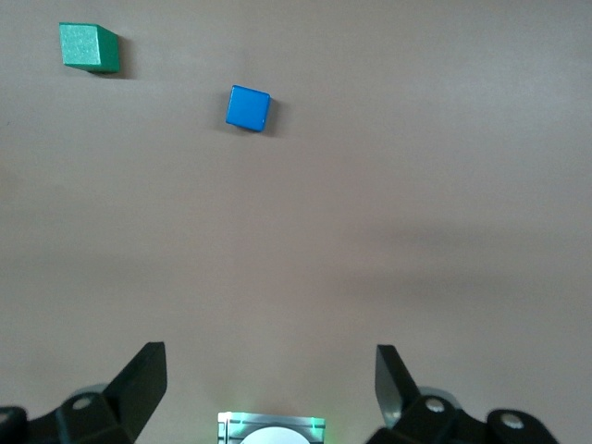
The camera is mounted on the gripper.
Must the jaws be moved left so they line up with the blue cube near 247,104?
[A] Yes
[B] No
Answer: A
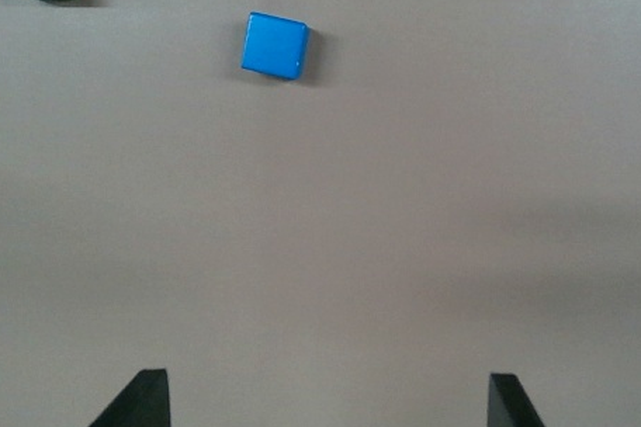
Must the jaws be moved left so they line up with the blue cube near 274,40?
[A] Yes
[B] No
Answer: A
